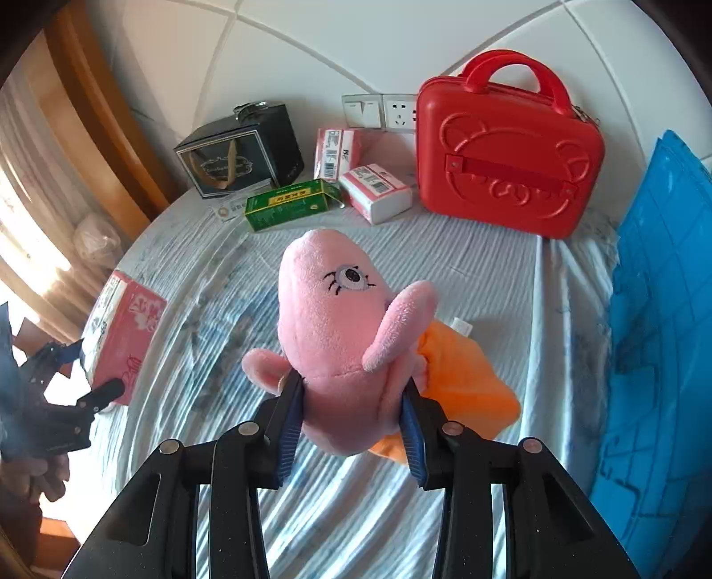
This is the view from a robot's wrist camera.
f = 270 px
From the camera's point of view, is pixel x=143, y=352 or pixel x=269, y=74 farther away?
Pixel x=269, y=74.
What depth does the camera see pixel x=425, y=480 at?
About 62 mm.
How far does pixel x=275, y=256 lie from the point of view of this shot?
About 463 mm.
For this image, determine the depth of pixel x=213, y=412.
About 336 mm.
Camera-to-pixel x=345, y=78 range?
About 389 mm.
What distance separates pixel x=226, y=320 from the camera?
About 412 mm.
What's the length of the vector from pixel x=275, y=256 to pixel x=226, y=320?
About 139 mm.
What's the length of the vector from pixel x=213, y=412 to pixel x=143, y=352?
About 180 mm.
